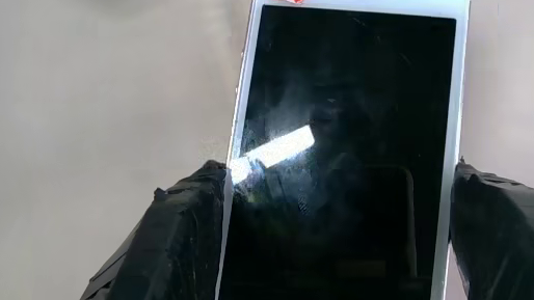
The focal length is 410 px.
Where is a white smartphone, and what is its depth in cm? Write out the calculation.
Location: (345, 136)
Endpoints: (230, 171), (449, 192)
Size in the image = √((449 - 230)² + (192 - 171)²) = 220 px
True size ≈ 5.2 cm
Distance from the camera = focal length × true size / size in the image = 410 × 5.2 / 220 = 9.7 cm
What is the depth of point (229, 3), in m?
0.133
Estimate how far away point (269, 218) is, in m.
0.098
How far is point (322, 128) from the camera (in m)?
0.101
